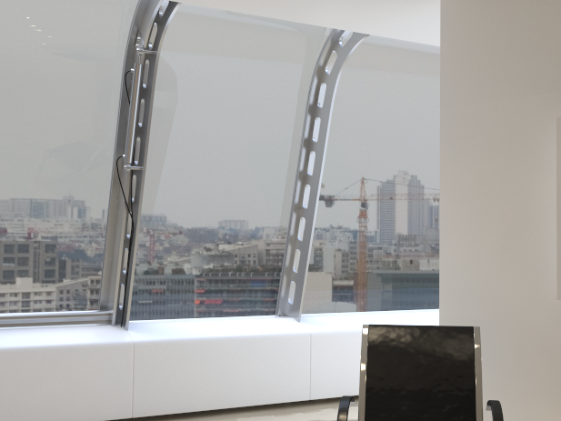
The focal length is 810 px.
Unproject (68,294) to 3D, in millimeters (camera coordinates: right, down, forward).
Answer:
(-1664, 659, 6500)

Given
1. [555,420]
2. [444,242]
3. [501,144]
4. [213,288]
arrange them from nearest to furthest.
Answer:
1. [555,420]
2. [501,144]
3. [444,242]
4. [213,288]

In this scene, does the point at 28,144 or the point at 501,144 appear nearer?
the point at 501,144

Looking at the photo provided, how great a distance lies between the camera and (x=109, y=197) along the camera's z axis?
6440mm

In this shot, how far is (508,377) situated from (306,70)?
135 inches

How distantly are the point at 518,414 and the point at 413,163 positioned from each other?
366 cm

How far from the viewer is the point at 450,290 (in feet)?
15.4

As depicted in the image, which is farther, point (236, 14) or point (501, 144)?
point (236, 14)

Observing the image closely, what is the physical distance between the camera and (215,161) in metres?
6.74

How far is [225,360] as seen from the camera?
21.6ft

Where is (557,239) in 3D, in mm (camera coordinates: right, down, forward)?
(1394, 147, 3971)

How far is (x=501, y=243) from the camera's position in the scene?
443 centimetres

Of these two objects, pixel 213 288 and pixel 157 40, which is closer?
pixel 157 40

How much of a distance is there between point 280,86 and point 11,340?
114 inches

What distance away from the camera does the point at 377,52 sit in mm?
6960

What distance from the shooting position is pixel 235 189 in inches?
271

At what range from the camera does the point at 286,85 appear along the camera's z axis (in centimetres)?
684

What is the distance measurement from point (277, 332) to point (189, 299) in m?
0.81

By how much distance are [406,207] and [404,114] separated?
3.01ft

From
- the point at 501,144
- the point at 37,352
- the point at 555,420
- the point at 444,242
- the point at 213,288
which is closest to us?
the point at 555,420

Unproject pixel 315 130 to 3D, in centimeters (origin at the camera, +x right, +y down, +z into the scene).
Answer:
(31, -70, 704)

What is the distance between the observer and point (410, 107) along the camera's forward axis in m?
7.44

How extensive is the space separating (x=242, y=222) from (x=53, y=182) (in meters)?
1.61
